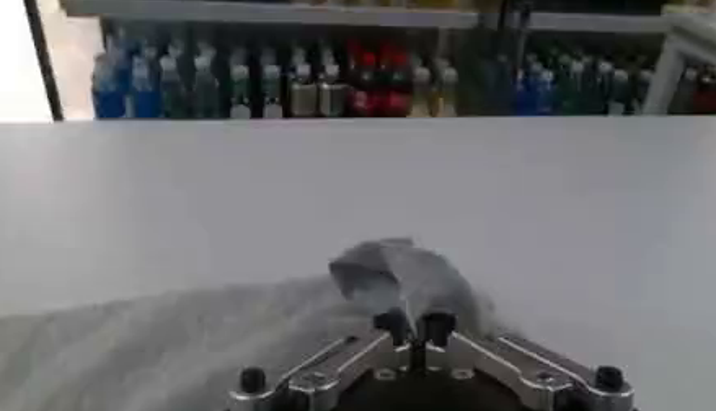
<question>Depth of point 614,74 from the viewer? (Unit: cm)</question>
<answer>138.7 centimetres.</answer>
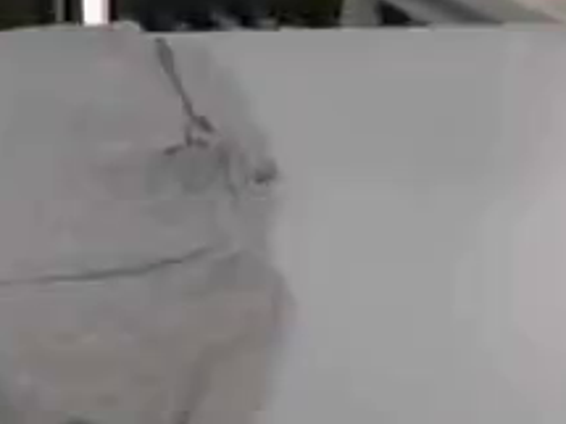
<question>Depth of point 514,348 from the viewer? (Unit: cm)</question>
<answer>31.7 centimetres.</answer>
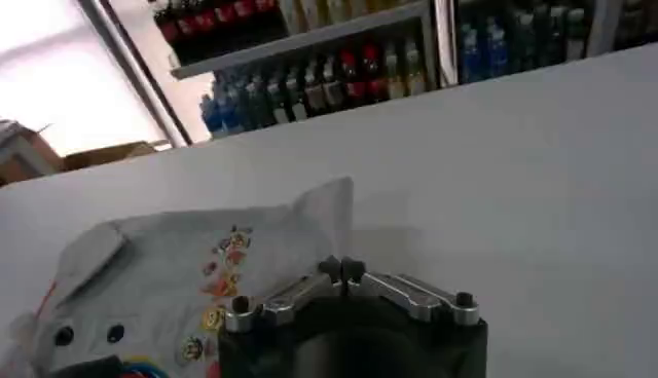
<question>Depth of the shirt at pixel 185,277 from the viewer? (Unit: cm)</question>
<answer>28.4 centimetres.</answer>
